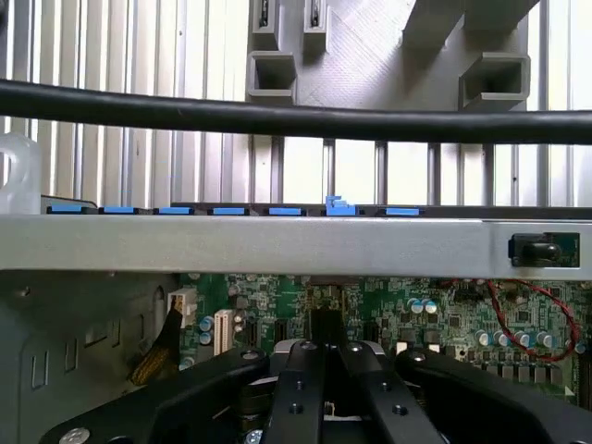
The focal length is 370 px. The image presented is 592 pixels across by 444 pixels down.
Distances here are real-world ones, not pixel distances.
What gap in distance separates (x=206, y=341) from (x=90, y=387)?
0.288 feet

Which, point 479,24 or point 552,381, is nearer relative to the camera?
point 552,381

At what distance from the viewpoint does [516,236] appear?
0.10 metres

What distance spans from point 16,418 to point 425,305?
0.23 meters

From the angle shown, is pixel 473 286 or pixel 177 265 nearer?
pixel 177 265

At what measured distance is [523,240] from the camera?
0.334 feet

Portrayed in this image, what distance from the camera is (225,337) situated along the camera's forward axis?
0.818ft

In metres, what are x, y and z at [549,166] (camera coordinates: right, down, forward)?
(0.190, -0.044, 0.269)

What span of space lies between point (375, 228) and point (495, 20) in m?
0.25

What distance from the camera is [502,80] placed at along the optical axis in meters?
0.25

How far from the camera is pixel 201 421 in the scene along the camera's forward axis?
0.09 m

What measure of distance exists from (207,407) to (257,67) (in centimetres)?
22.0

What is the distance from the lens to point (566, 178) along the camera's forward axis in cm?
26.8

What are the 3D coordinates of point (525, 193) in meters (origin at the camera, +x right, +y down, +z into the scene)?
(0.172, -0.024, 0.269)

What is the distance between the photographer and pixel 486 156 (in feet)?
0.90

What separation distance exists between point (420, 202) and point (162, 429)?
0.24m

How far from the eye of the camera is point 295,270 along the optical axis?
0.10 m

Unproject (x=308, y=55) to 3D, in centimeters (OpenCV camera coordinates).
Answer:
(1.0, -13.0, 27.6)

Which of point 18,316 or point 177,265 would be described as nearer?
point 177,265

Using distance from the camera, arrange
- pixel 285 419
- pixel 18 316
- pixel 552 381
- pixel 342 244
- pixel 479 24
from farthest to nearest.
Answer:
pixel 479 24, pixel 552 381, pixel 18 316, pixel 342 244, pixel 285 419

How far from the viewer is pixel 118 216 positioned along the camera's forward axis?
10.9 cm

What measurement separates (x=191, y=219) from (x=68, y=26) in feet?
0.96

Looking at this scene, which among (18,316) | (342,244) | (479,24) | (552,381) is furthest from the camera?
(479,24)
